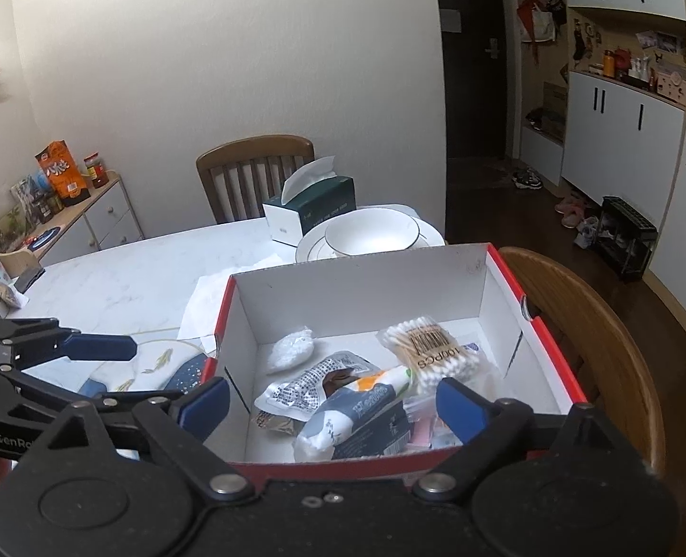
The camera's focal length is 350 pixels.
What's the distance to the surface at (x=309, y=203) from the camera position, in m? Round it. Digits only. 0.55
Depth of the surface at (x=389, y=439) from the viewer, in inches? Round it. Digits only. 10
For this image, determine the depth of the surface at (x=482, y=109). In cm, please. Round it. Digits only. 258
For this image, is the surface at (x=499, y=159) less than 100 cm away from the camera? no
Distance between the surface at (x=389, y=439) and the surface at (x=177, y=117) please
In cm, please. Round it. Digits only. 128
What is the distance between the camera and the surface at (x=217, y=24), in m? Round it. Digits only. 0.92
